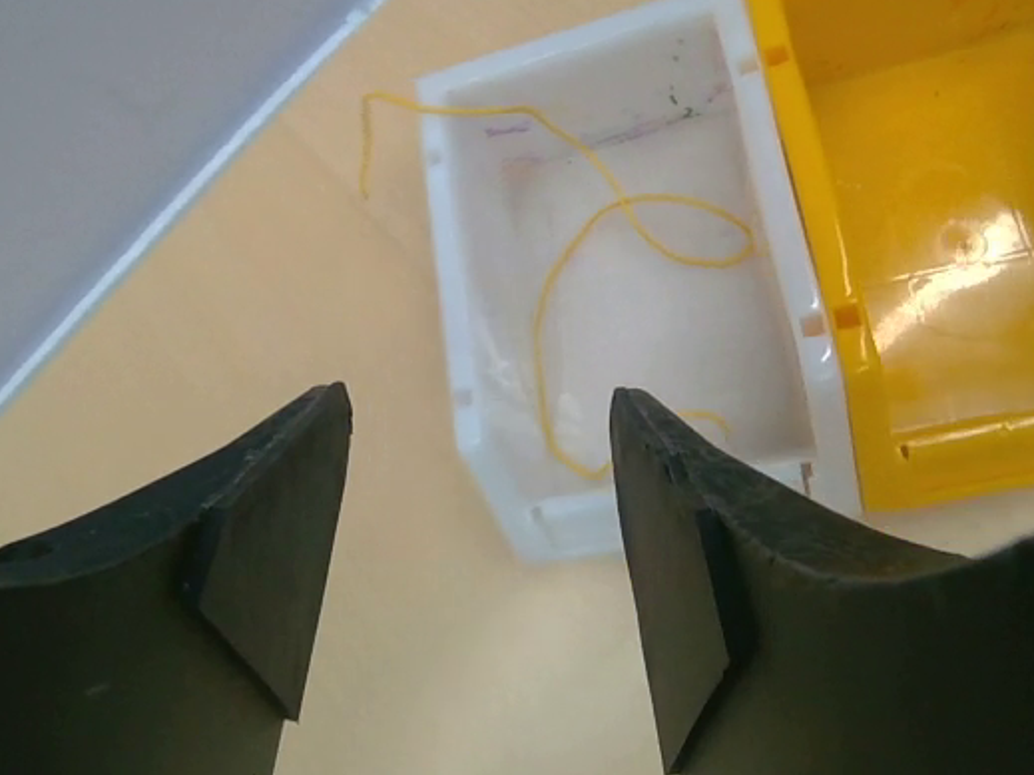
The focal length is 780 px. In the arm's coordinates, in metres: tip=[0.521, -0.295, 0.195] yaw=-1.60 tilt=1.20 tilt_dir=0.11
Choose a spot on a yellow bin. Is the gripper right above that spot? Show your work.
Yellow bin: at (951, 56)
Spot straight below the gripper: (643, 476)
Gap right in the image ~ 0.132 m
Gap up in the image ~ 0.157 m
Image right, in the arm's axes = (cos(yaw), sin(yaw)) = (cos(-1.60), sin(-1.60)) = (-0.029, -1.000)
Image up, in the arm's axes = (-sin(yaw), cos(yaw)) = (1.000, -0.029)
Move = gap right * image right + gap up * image up = 0.132 * (-0.029, -1.000) + 0.157 * (1.000, -0.029) = (0.153, -0.137) m
Goal = tip + move = (0.521, -0.295) + (0.153, -0.137) = (0.674, -0.432) m
Length of the move = sqrt(0.153**2 + (-0.137)**2) = 0.205 m
Lined up (within 0.02 m)? 0.205 >= 0.02, so no
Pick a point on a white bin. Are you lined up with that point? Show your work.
White bin: at (654, 84)
Spot straight below the gripper: (643, 476)
Gap right in the image ~ 0.021 m
Gap up in the image ~ 0.145 m
Image right, in the arm's axes = (cos(yaw), sin(yaw)) = (cos(-1.60), sin(-1.60)) = (-0.029, -1.000)
Image up, in the arm's axes = (-sin(yaw), cos(yaw)) = (1.000, -0.029)
Move = gap right * image right + gap up * image up = 0.021 * (-0.029, -1.000) + 0.145 * (1.000, -0.029) = (0.144, -0.025) m
Goal = tip + move = (0.521, -0.295) + (0.144, -0.025) = (0.665, -0.320) m
Length of the move = sqrt(0.144**2 + (-0.025)**2) = 0.146 m
Lined up (within 0.02 m)? 0.146 >= 0.02, so no
